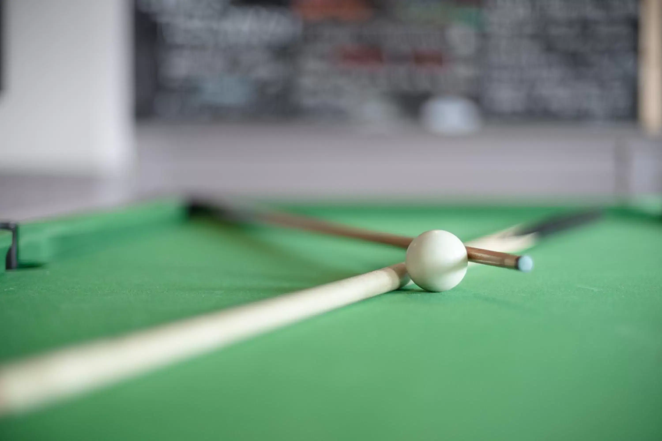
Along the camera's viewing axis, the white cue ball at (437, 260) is 60.9 cm out.
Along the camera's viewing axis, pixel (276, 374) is 47.0 cm out.
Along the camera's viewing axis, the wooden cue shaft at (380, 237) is 76.3 cm out.
